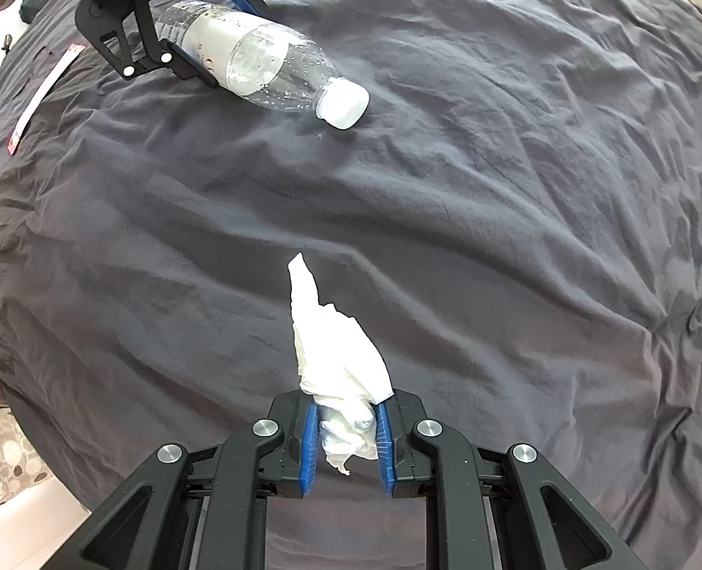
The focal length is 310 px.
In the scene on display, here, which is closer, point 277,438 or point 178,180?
point 277,438

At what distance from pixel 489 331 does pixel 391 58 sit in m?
0.20

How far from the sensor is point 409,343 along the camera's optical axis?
0.17 m

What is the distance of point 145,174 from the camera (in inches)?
7.25

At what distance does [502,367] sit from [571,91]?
9.05 inches

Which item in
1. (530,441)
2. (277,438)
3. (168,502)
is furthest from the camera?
(530,441)

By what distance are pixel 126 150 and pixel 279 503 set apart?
290 millimetres

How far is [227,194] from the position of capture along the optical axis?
0.18 m

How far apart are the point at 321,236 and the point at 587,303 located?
0.557 feet

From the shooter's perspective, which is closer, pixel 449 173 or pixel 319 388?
pixel 319 388

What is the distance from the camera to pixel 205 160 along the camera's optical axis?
18.7 centimetres

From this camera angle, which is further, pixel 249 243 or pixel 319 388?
pixel 249 243

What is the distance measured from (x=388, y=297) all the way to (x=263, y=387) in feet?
0.28

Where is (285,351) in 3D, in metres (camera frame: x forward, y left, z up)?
(0.166, 0.036, -0.036)

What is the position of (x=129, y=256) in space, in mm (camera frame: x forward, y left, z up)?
(177, 153, 21)

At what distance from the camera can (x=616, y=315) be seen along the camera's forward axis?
14.9cm

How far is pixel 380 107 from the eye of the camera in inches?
7.29

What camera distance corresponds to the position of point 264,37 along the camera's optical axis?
13.2 centimetres

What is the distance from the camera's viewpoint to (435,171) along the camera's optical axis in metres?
0.18

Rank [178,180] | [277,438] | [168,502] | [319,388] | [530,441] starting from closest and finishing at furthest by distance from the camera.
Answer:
1. [168,502]
2. [277,438]
3. [319,388]
4. [530,441]
5. [178,180]

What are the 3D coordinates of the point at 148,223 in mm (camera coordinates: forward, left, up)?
(183, 140, 44)

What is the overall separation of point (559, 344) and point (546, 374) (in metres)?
0.02

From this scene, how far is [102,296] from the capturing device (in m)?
0.18
